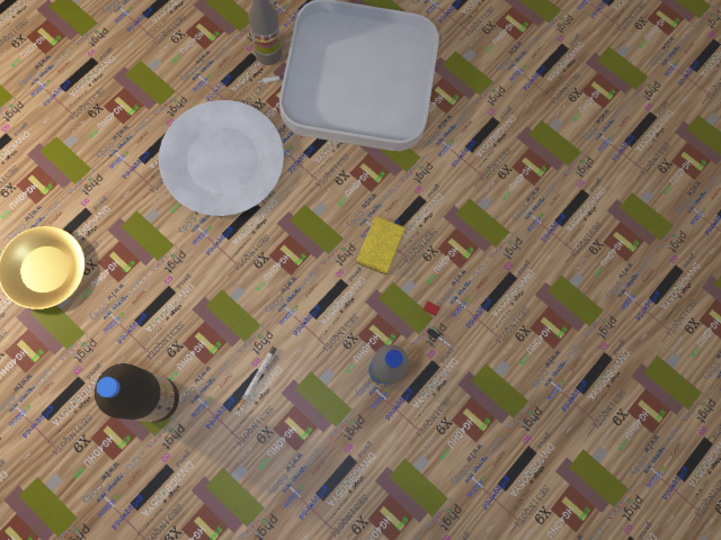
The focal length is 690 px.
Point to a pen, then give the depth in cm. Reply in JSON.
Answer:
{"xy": [257, 376], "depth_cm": 134.0}

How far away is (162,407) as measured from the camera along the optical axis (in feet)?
4.010

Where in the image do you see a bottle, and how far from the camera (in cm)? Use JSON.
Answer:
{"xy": [388, 365], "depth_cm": 116.9}

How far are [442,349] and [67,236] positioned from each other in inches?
30.97

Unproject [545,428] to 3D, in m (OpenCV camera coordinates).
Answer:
(0.360, 0.308, 1.353)

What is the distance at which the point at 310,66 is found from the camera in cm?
151.3

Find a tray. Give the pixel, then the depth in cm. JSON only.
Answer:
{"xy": [359, 74], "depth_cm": 151.4}

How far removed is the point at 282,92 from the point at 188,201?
30.3 cm

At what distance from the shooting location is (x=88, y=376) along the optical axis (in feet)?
4.379

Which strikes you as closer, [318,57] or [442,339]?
[442,339]

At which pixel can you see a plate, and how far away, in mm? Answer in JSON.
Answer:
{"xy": [41, 267], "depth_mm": 1378}

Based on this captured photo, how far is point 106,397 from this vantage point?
1.050 m

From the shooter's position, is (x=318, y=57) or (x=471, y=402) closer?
(x=471, y=402)

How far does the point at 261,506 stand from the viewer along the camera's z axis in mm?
1293

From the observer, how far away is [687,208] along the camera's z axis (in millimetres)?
1477

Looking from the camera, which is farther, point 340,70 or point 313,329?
point 340,70

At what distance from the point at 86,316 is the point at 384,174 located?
0.673m

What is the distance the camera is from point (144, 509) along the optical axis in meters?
1.282

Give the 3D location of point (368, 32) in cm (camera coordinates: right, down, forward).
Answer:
(1.8, -53.1, 154.0)

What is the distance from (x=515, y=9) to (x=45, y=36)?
1.049 m

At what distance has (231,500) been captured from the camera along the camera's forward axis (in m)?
1.293
